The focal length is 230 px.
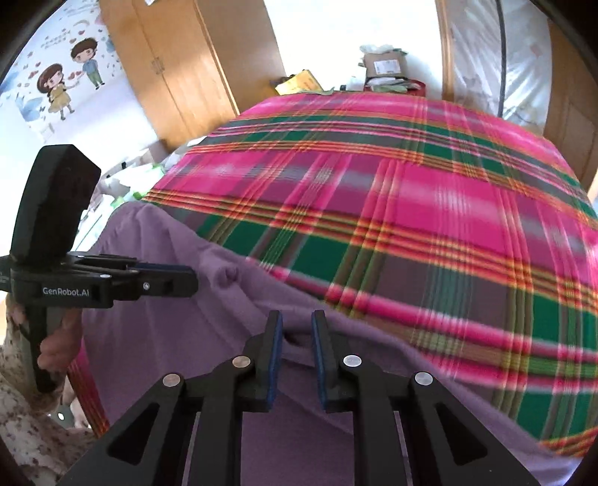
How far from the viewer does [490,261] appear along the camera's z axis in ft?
0.442

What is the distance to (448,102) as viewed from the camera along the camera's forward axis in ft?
1.084

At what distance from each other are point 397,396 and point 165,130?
1714 millimetres

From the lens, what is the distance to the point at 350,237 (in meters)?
0.181

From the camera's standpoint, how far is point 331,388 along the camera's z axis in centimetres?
6.8

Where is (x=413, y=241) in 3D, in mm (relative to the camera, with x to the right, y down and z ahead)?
(89, -11, 164)

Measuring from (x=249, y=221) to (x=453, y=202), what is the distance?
0.655 ft

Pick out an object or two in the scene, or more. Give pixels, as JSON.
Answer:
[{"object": "wooden wardrobe", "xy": [176, 75]}]

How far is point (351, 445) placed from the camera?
0.296 ft

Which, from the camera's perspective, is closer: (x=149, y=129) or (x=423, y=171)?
(x=423, y=171)

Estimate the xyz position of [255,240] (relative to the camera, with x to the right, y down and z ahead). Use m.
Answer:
(-0.038, -0.014, 0.203)

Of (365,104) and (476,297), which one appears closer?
(476,297)

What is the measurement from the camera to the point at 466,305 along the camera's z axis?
124mm

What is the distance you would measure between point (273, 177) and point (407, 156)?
161 millimetres

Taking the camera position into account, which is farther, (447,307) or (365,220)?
(365,220)

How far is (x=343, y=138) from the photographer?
28.2cm

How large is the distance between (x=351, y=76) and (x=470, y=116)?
918mm

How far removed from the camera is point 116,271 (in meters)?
0.111
